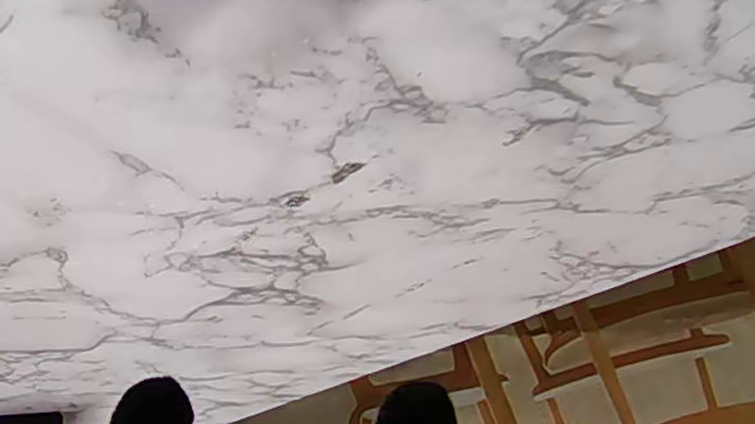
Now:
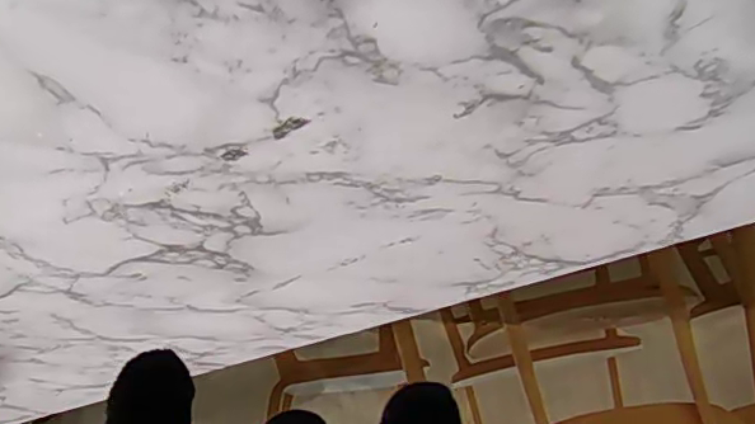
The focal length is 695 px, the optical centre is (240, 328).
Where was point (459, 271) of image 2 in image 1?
[527, 285]
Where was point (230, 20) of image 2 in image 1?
[286, 87]
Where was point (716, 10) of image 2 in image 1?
[752, 19]
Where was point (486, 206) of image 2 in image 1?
[546, 222]
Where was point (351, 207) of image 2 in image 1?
[413, 236]
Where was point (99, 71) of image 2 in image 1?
[172, 143]
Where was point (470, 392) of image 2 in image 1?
[553, 405]
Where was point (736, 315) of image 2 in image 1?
out of view
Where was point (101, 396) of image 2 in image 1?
out of view
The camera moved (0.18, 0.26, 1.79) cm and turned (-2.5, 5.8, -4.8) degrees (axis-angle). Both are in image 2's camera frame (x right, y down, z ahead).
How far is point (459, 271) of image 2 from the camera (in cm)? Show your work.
Match in image 1: (527, 285)
Lens distortion: small
Corrected for the turn = (527, 285) rotated by (2.5, -5.8, 4.8) degrees = (452, 277)
Disparity in x = 452 − 459 = -7 px, too small to triangulate
Estimated depth ≈ 41.8 cm
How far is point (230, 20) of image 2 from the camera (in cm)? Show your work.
Match in image 1: (286, 87)
Lens distortion: small
Corrected for the turn = (286, 87) rotated by (2.5, -5.8, 4.8) degrees = (237, 55)
Disparity in y = 55 − 20 = 35 px
Pixels from centre = 55 − 328 = -273 px
Depth = (focal length × move down − pixels from centre × move ahead) ÷ disparity = (695 × 0.26 − (-273) × 1.79) ÷ 35 = (180.7 − (-488.67)) ÷ 35 = 669.37 ÷ 35 = 19.1 cm
